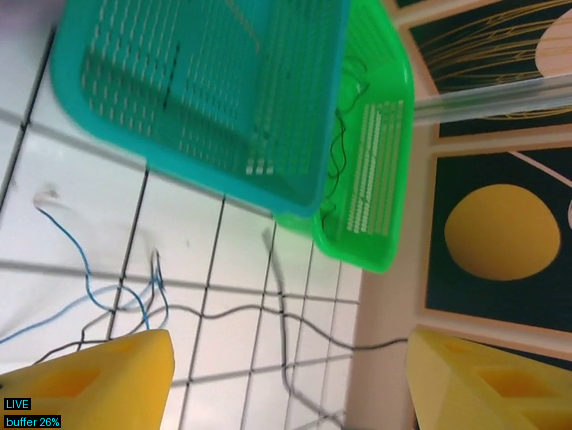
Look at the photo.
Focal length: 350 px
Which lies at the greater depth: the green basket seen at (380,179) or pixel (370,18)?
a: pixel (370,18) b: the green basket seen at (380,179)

b

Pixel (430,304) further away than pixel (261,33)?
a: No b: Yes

b

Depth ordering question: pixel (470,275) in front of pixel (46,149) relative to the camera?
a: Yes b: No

b

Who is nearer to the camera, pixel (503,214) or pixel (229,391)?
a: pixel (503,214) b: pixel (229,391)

b

